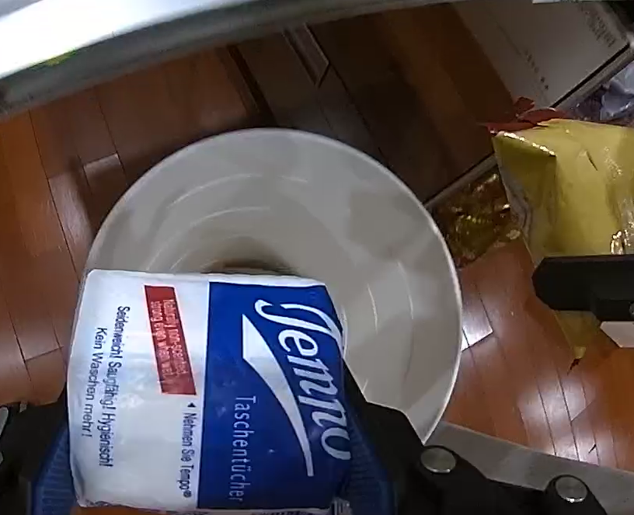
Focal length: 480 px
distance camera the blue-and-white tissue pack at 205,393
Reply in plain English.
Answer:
Depth: 8.8 centimeters.
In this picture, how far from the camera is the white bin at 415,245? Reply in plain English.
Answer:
38.0 centimeters.
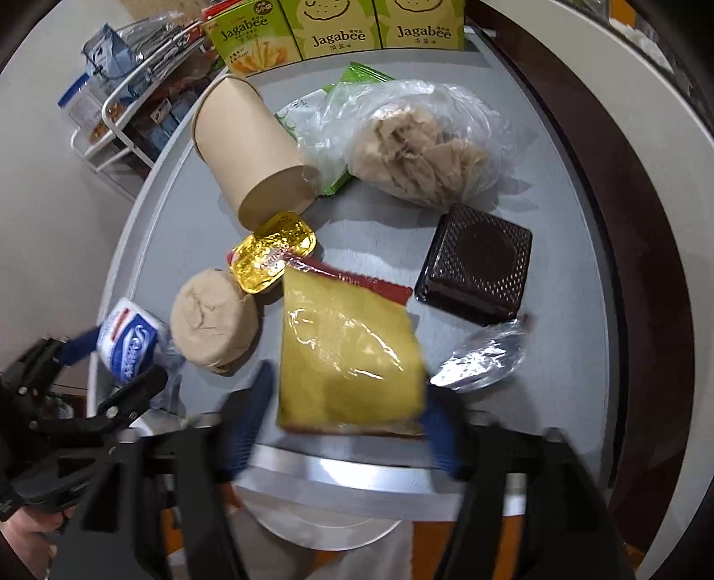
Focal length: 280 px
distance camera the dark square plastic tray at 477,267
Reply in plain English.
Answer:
Depth: 11.2 centimeters.
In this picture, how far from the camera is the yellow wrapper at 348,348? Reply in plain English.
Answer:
8.1 centimeters.
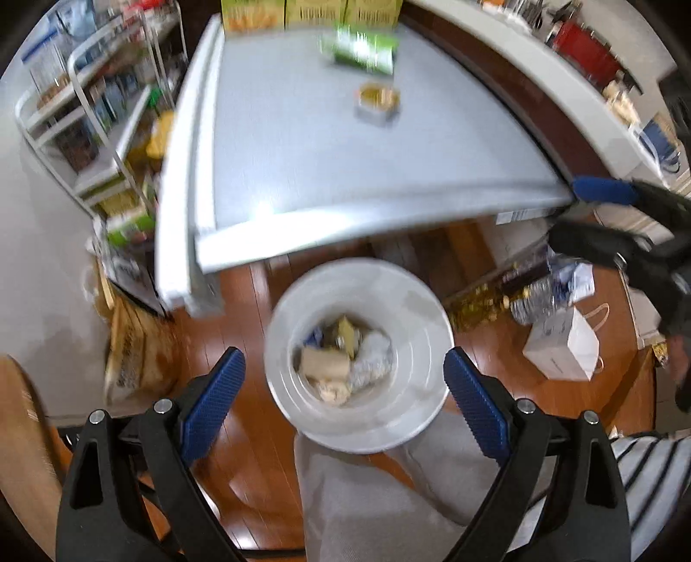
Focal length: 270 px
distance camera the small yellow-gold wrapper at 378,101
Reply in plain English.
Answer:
Depth: 18.6 centimeters.
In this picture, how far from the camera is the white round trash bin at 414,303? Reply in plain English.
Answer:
42.2 centimeters.
